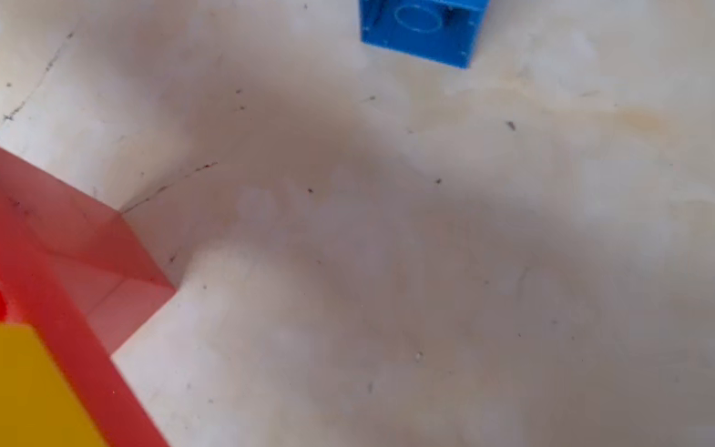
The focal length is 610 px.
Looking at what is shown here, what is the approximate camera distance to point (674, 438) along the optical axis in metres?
0.165

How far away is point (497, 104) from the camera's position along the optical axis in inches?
7.16

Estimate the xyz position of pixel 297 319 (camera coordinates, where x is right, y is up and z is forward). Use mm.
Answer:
(-18, -25, 172)

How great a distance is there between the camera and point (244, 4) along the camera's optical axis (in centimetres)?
19.0

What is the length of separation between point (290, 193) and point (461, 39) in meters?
0.061

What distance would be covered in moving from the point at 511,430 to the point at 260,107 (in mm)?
106

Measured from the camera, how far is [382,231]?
6.92 inches

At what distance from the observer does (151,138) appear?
0.182 m

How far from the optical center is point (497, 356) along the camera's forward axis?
0.555ft

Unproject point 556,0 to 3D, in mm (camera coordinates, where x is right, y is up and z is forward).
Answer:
(53, 59, 187)

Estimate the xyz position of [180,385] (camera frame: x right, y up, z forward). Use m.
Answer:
(-0.051, -0.043, 0.168)

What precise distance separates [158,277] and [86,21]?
0.090 m

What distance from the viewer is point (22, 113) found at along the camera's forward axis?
18.5 centimetres

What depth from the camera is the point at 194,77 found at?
0.610 ft

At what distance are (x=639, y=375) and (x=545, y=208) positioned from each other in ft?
0.142

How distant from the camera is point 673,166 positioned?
0.583 ft

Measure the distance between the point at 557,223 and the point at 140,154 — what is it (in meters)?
0.120
